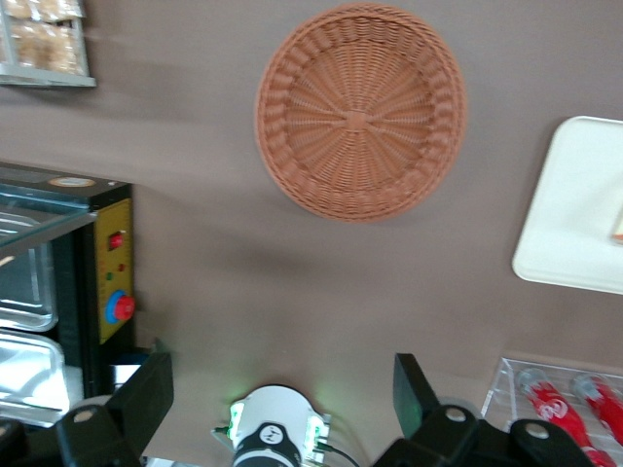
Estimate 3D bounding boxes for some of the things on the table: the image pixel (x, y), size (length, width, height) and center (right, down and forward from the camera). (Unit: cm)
round wicker basket: [360, 111]; [28.5, 28.2, 5.4]; [6.8, -16.7, 55.5] cm

